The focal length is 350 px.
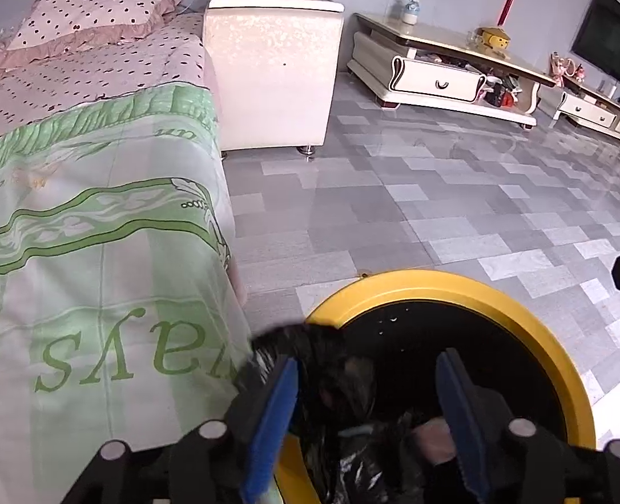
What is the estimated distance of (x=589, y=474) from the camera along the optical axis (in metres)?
0.05

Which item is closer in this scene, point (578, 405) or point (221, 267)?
point (578, 405)

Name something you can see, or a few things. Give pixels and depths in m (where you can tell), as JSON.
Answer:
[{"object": "bed", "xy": [80, 240], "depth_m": 0.317}, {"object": "trash bin", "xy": [560, 349], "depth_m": 0.256}, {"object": "crumpled black plastic bag", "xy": [334, 372]}, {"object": "grey tiled floor", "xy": [423, 206], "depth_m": 1.215}]

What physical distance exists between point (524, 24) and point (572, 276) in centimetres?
239.6

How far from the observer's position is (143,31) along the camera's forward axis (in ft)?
3.47

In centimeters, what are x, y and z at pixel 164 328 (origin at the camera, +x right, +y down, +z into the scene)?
(-12.1, 6.0, 26.7)

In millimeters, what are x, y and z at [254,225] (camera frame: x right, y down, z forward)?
(-167, -80, 1049)

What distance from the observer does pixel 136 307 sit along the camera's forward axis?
27.4 cm

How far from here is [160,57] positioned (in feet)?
2.67

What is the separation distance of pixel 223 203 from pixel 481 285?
0.36 m

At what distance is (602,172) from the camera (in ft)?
6.42

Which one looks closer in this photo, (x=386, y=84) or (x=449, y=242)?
(x=449, y=242)

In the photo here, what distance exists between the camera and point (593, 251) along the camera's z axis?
3.942ft

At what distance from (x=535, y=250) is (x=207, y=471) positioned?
4.522 feet

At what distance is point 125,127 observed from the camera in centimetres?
48.9

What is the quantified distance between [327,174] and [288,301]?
598 millimetres

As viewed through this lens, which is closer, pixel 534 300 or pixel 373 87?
pixel 534 300

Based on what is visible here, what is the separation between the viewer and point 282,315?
0.84m
